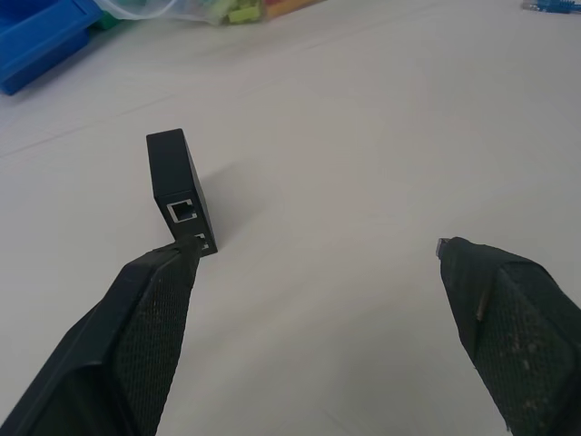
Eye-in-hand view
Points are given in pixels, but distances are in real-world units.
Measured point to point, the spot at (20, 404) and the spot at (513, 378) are nine centimetres apart.
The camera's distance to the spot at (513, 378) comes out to seven centimetres.
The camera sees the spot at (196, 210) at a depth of eighteen centimetres.
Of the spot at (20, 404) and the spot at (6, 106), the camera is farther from the spot at (6, 106).
